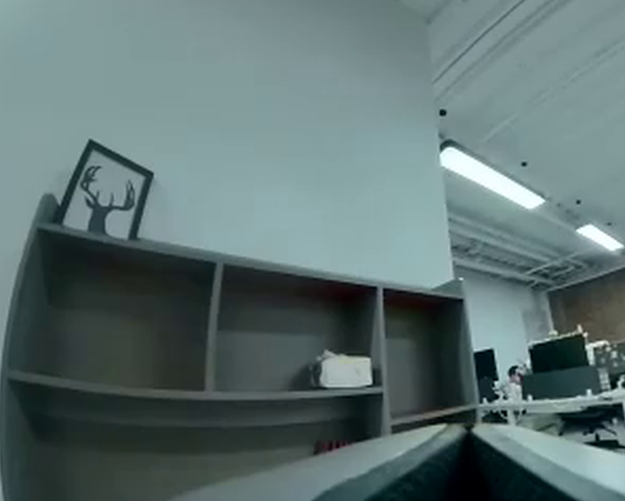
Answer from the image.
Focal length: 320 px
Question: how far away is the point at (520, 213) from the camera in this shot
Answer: 290.1 cm

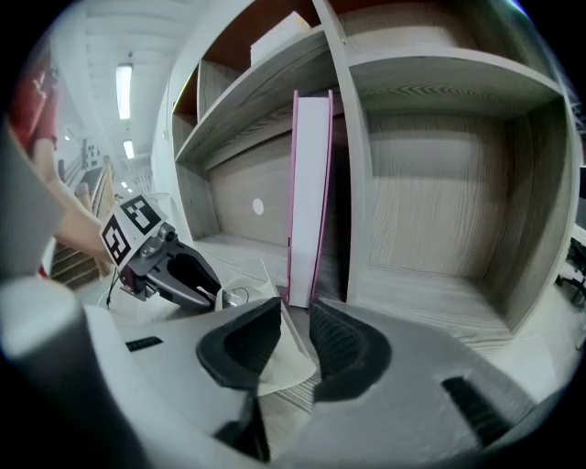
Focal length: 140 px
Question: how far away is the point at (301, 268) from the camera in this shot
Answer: 14.7 cm

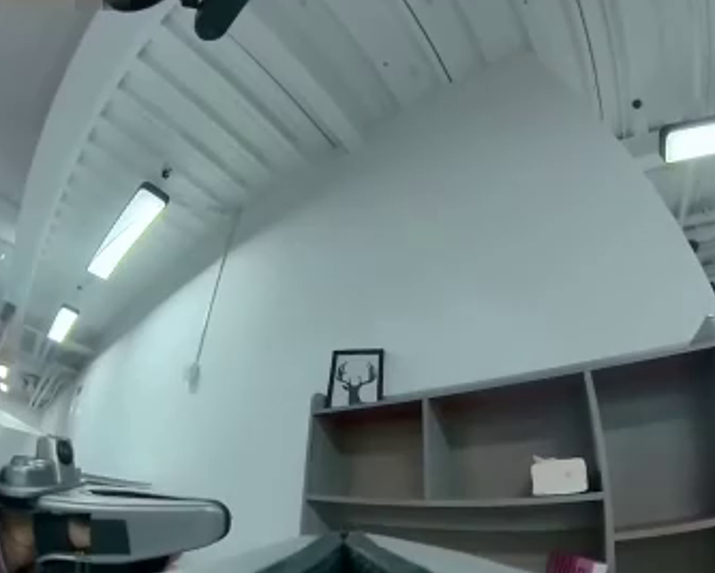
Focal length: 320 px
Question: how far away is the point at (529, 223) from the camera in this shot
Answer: 87.8 cm

